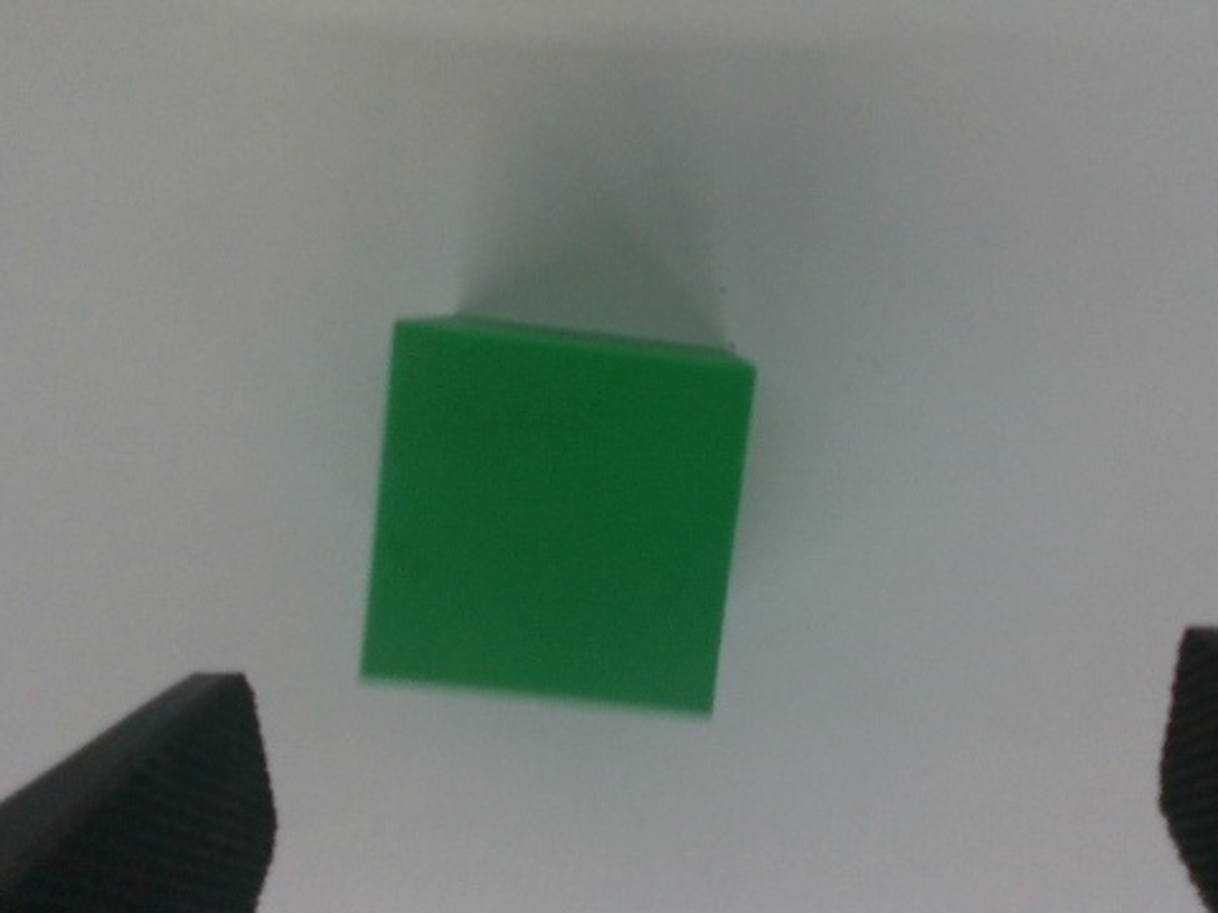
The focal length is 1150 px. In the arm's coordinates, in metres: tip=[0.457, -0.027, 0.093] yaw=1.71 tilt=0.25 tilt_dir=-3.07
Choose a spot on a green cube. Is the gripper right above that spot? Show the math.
Green cube: at (556, 516)
Where the gripper would land: (695, 626)
Error right in the image: about -0.018 m
Error up in the image: about 0.017 m
Image right, in the arm's axes = (cos(yaw), sin(yaw)) = (cos(1.71), sin(1.71)) = (-0.139, 0.990)
Image up, in the arm's axes = (-sin(yaw), cos(yaw)) = (-0.990, -0.139)
Move = error right * image right + error up * image up = -0.018 * (-0.139, 0.990) + 0.017 * (-0.990, -0.139) = (-0.014, -0.020) m
Target = tip + move = (0.457, -0.027) + (-0.014, -0.020) = (0.443, -0.047) m
Distance to move = sqrt((-0.014)^2 + (-0.020)^2) = 0.024 m
Lined up (within 0.02 m)? 0.024 >= 0.02, so no
